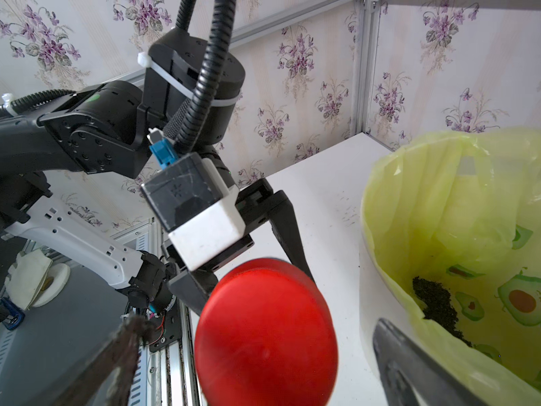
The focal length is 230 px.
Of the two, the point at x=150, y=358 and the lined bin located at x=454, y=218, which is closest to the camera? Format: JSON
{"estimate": "lined bin located at x=454, y=218"}
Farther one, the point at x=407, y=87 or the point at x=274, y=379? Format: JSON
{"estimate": "point at x=407, y=87"}
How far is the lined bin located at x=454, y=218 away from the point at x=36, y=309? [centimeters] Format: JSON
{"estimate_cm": 98.3}
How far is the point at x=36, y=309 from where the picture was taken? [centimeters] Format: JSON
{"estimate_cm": 59.2}
